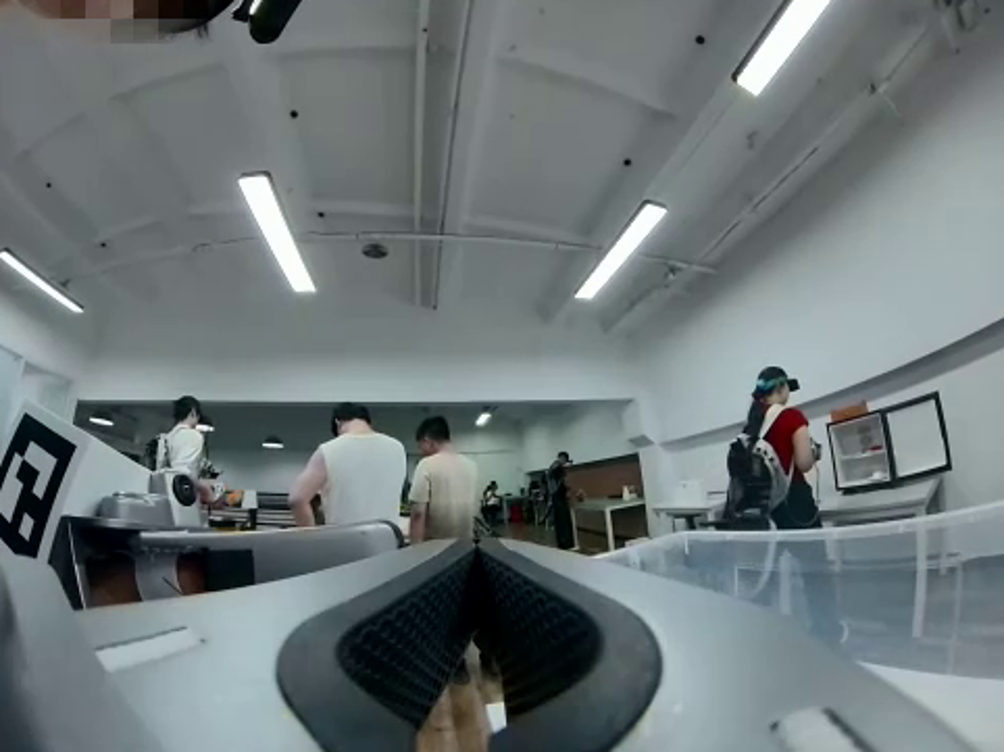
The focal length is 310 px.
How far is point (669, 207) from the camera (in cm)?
225.2
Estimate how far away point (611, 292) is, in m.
3.597
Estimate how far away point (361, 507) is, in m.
1.262
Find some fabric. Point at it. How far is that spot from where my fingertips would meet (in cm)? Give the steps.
Where the fingertips would meet: pixel (460, 526), depth ≈ 10.7 cm
Fabric: pixel (365, 467), depth ≈ 130.4 cm
Forward = object depth - fingertip depth = 130.4 - 10.7 = 119.7 cm
Right of the fingertips ≈ -49.0 cm
Down from the fingertips ≈ 33.7 cm
Straight-line distance = √(forward² + right² + down²) = √(119.7² + (-49.0)² + 33.7²) = 133.7 cm
